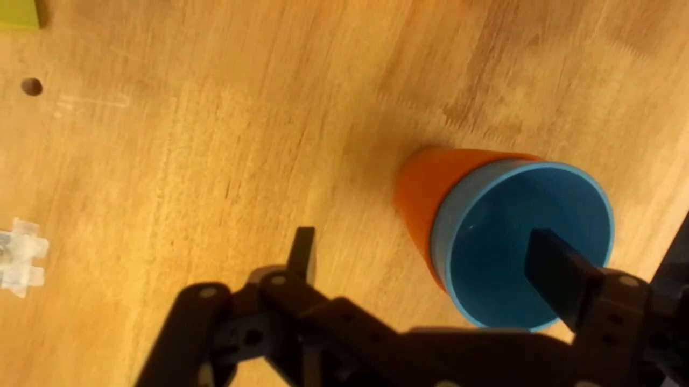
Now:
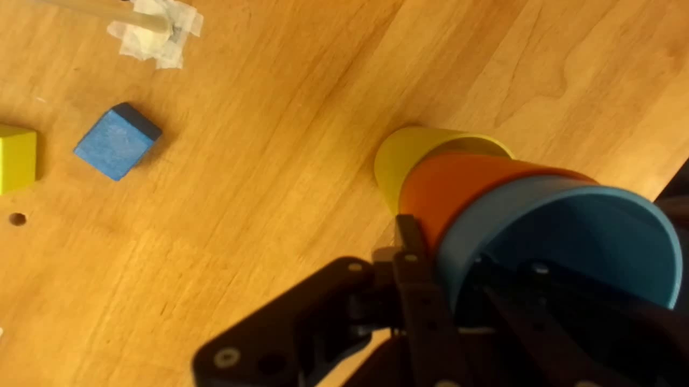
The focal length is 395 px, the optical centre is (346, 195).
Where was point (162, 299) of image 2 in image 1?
[224, 176]
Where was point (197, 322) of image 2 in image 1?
[271, 203]
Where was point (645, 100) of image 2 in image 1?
out of view
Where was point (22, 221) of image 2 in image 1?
[38, 89]
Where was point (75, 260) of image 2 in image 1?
[110, 136]
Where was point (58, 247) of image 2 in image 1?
[87, 119]
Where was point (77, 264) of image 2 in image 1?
[114, 140]
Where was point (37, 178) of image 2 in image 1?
[42, 25]
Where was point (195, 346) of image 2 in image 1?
[275, 237]
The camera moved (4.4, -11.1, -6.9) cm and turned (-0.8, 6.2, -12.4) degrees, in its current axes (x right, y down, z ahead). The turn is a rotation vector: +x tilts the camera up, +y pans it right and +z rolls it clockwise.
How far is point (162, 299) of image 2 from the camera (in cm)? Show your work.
In image 1: (224, 176)
Lens distortion: small
With the camera's turn undone = (224, 176) rotated by (0.8, -6.2, 12.4) degrees = (183, 138)
Shift in y = 138 - 299 = -161 px
Pixels from centre = 138 - 195 = -57 px
Depth = (focal length · move down - pixels from centre · move ahead) / shift = (395 · (-11.1) - (-57) · (-6.9)) / (-161) = (-4384.5 - 393.3) / (-161) = -4777.8 / (-161) = 29.7 cm
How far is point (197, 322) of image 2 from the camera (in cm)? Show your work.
In image 1: (271, 203)
Lens distortion: small
With the camera's turn undone = (271, 203) rotated by (0.8, -6.2, 12.4) degrees = (227, 176)
Shift in y = 176 - 322 = -146 px
Pixels from centre = 176 - 195 = -19 px
Depth = (focal length · move down - pixels from centre · move ahead) / shift = (395 · (-11.1) - (-19) · (-6.9)) / (-146) = (-4384.5 - 131.1) / (-146) = -4515.6 / (-146) = 30.9 cm
